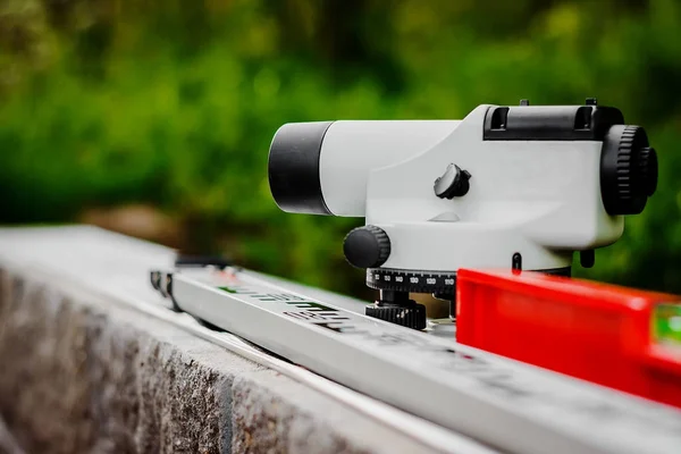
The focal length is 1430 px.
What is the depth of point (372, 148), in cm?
77.4
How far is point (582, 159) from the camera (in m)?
0.707
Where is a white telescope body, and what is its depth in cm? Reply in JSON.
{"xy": [501, 198], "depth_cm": 73.1}
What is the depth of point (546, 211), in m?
0.718
